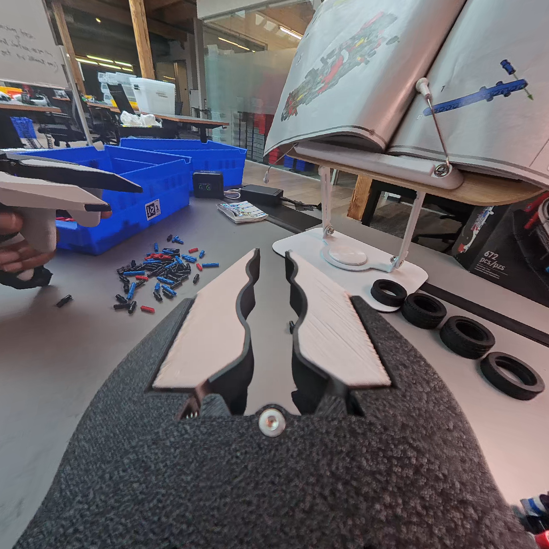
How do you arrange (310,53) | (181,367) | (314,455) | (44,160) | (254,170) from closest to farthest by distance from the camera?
(314,455), (181,367), (44,160), (310,53), (254,170)

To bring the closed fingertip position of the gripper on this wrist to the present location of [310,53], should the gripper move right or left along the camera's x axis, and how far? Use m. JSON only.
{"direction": "right", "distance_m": 0.051}

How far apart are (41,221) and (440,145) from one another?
13.48 inches

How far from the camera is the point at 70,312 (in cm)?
24.3

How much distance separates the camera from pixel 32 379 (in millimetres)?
183

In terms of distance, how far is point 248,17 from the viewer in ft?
13.639

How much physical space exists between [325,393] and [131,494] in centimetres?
5.0

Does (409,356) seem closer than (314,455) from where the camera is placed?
No

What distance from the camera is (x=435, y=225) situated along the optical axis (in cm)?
273.3

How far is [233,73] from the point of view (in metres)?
4.757

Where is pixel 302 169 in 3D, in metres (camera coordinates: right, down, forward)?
(0.570, -2.119, 4.658)

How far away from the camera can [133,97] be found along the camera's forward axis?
166.91 inches

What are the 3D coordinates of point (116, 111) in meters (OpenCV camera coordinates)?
(-2.712, -2.796, 3.962)

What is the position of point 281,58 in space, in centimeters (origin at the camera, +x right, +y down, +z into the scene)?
(12.6, -373.8, 398.0)

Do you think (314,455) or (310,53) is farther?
(310,53)

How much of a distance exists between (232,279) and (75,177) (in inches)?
8.47

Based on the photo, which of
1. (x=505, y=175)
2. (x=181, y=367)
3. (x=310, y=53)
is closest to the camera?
(x=181, y=367)

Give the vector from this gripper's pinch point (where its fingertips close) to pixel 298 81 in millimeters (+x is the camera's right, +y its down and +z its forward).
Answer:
(34, -264, 178)

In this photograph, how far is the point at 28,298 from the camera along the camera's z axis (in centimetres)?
25.4

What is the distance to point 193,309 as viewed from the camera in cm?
8.9

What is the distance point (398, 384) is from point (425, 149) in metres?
0.237

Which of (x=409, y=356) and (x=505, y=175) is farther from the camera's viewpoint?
(x=505, y=175)

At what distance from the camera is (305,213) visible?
22.78 inches

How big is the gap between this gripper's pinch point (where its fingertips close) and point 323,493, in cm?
12.4

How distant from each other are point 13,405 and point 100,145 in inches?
250.57

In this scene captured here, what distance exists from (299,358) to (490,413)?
23.3cm

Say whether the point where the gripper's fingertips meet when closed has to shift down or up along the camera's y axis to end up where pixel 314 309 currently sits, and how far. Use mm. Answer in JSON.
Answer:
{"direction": "down", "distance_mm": 28}
